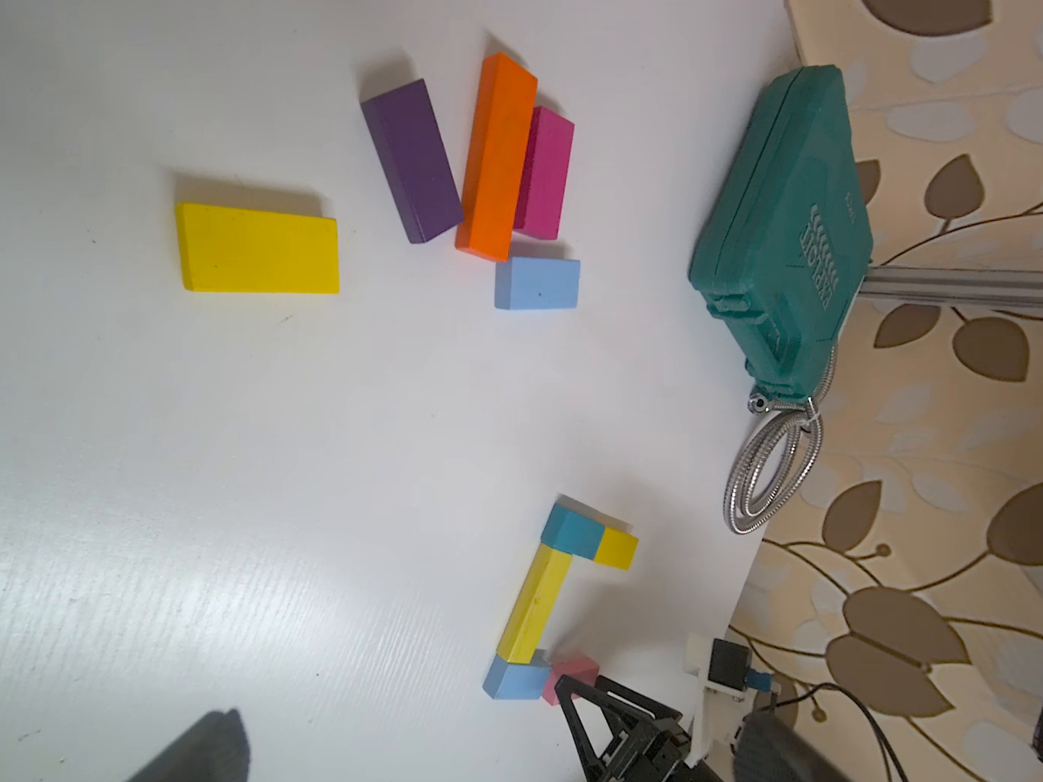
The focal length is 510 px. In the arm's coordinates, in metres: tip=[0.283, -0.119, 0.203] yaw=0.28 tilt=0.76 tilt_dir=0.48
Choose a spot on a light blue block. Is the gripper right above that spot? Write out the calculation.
Light blue block: pixel (531, 282)
Where the gripper would land: (204, 465)
Gap right in the picture ~ 0.182 m
Gap up in the picture ~ 0.067 m
Picture right, in the arm's axes = (cos(yaw), sin(yaw)) = (cos(0.28), sin(0.28)) = (0.961, 0.276)
Picture up, in the arm's axes = (-sin(yaw), cos(yaw)) = (-0.276, 0.961)
Move = gap right * picture right + gap up * picture up = 0.182 * (0.961, 0.276) + 0.067 * (-0.276, 0.961) = (0.156, 0.115) m
Goal = tip + move = (0.283, -0.119) + (0.156, 0.115) = (0.439, -0.004) m
Distance to move = sqrt(0.156**2 + 0.115**2) = 0.194 m
Lined up (within 0.02 m)? 0.194 >= 0.02, so no
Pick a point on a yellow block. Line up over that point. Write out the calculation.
Yellow block: pixel (242, 250)
Where the gripper would land: (204, 465)
Gap right in the picture ~ 0.024 m
Gap up in the picture ~ 0.083 m
Picture right, in the arm's axes = (cos(yaw), sin(yaw)) = (cos(0.28), sin(0.28)) = (0.961, 0.276)
Picture up, in the arm's axes = (-sin(yaw), cos(yaw)) = (-0.276, 0.961)
Move = gap right * picture right + gap up * picture up = 0.024 * (0.961, 0.276) + 0.083 * (-0.276, 0.961) = (0.000, 0.086) m
Goal = tip + move = (0.283, -0.119) + (0.000, 0.086) = (0.283, -0.033) m
Distance to move = sqrt(0.000**2 + 0.086**2) = 0.086 m
Lined up before moving (within 0.02 m)? 0.086 >= 0.02, so no
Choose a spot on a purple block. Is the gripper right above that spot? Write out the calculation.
Purple block: pixel (399, 114)
Where the gripper would land: (204, 465)
Gap right in the picture ~ 0.098 m
Gap up in the picture ~ 0.138 m
Picture right, in the arm's axes = (cos(yaw), sin(yaw)) = (cos(0.28), sin(0.28)) = (0.961, 0.276)
Picture up, in the arm's axes = (-sin(yaw), cos(yaw)) = (-0.276, 0.961)
Move = gap right * picture right + gap up * picture up = 0.098 * (0.961, 0.276) + 0.138 * (-0.276, 0.961) = (0.056, 0.160) m
Goal = tip + move = (0.283, -0.119) + (0.056, 0.160) = (0.339, 0.041) m
Distance to move = sqrt(0.056**2 + 0.160**2) = 0.170 m
Lined up (within 0.02 m)? 0.170 >= 0.02, so no
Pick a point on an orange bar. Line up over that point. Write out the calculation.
Orange bar: pixel (505, 85)
Where the gripper would land: (204, 465)
Gap right in the picture ~ 0.160 m
Gap up in the picture ~ 0.158 m
Picture right, in the arm's axes = (cos(yaw), sin(yaw)) = (cos(0.28), sin(0.28)) = (0.961, 0.276)
Picture up, in the arm's axes = (-sin(yaw), cos(yaw)) = (-0.276, 0.961)
Move = gap right * picture right + gap up * picture up = 0.160 * (0.961, 0.276) + 0.158 * (-0.276, 0.961) = (0.110, 0.196) m
Goal = tip + move = (0.283, -0.119) + (0.110, 0.196) = (0.393, 0.077) m
Distance to move = sqrt(0.110**2 + 0.196**2) = 0.225 m
Lined up before moving (within 0.02 m)? 0.225 >= 0.02, so no
